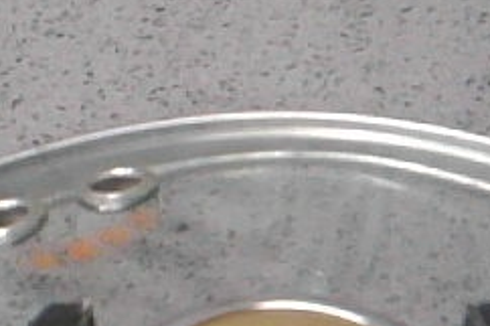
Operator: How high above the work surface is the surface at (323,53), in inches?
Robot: 0.0
